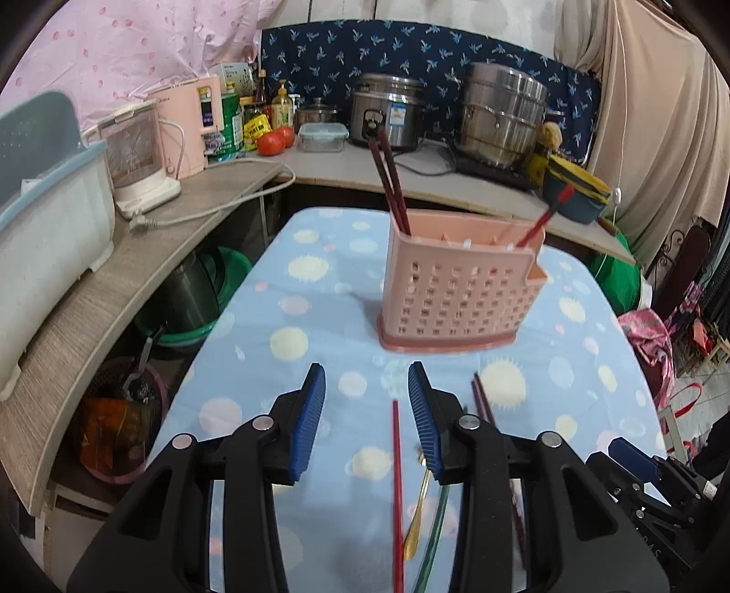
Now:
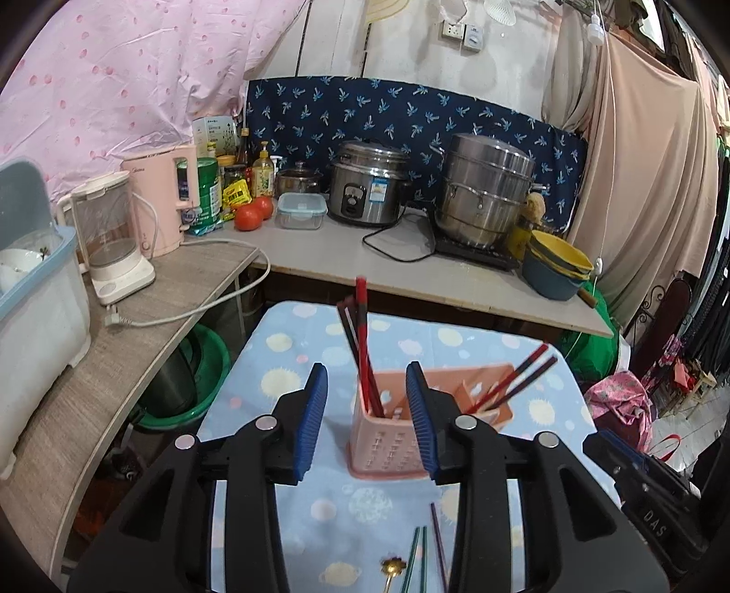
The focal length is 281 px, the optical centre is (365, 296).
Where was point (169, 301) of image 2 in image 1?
[196, 205]
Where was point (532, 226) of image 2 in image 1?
[550, 152]
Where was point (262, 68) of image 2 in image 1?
[274, 17]
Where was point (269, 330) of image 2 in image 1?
[295, 228]
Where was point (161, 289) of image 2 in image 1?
[186, 199]
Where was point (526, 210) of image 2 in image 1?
[543, 138]
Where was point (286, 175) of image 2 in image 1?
[306, 109]
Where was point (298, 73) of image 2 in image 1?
[310, 19]
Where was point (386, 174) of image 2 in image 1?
[404, 100]
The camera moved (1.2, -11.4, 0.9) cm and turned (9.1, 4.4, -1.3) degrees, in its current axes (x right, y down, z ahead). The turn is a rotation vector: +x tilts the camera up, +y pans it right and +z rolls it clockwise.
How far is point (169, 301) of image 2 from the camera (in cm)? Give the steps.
Same point in image 1: (196, 205)
Lens distortion: too large to triangulate
Depth: about 41.2 cm
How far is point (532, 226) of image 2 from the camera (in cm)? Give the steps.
Same point in image 1: (550, 152)
Lens distortion: too large to triangulate
Depth: about 84.4 cm
